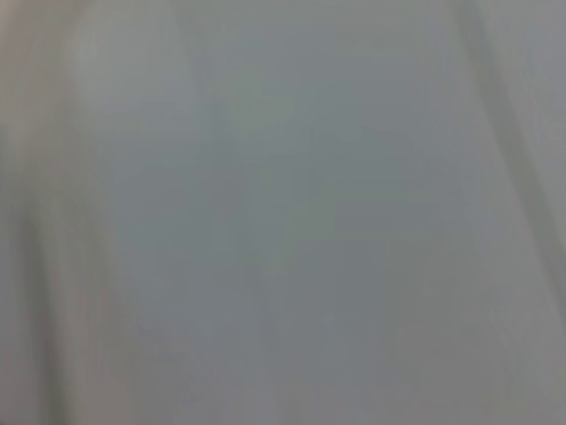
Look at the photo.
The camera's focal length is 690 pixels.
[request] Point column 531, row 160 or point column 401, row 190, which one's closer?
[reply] Point column 531, row 160 is nearer.
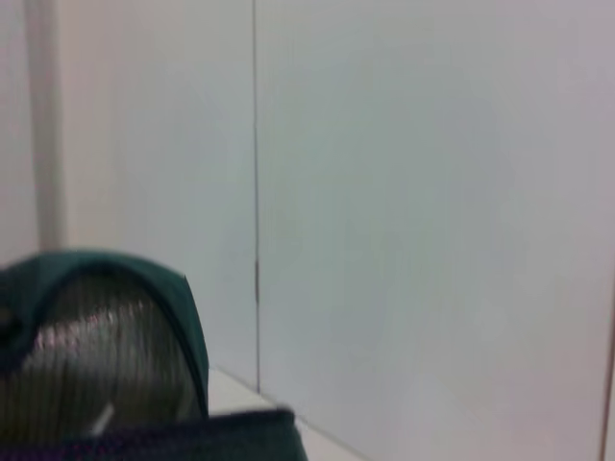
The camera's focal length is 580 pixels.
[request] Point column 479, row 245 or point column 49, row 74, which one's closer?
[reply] Point column 479, row 245 is nearer.
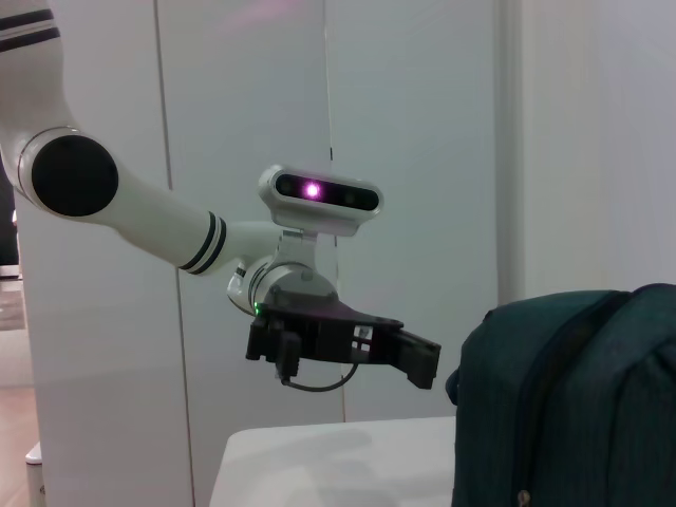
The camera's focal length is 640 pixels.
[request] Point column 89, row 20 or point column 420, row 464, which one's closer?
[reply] Point column 420, row 464 is nearer.
